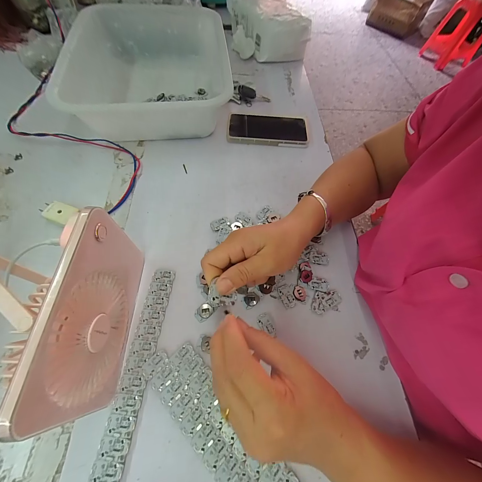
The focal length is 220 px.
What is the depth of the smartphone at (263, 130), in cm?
45.3
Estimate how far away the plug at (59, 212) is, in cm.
34.0
